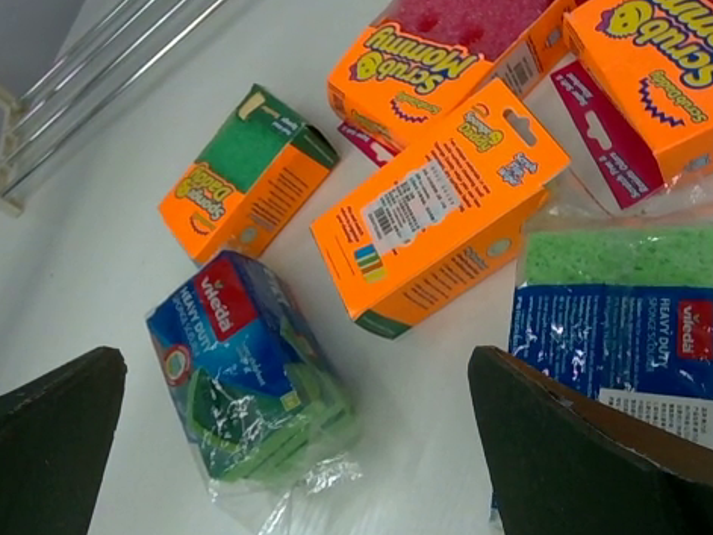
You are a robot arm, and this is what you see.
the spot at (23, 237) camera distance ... 610 millimeters.
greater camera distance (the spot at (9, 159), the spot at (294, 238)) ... The spot at (9, 159).
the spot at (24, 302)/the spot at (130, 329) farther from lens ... The spot at (24, 302).
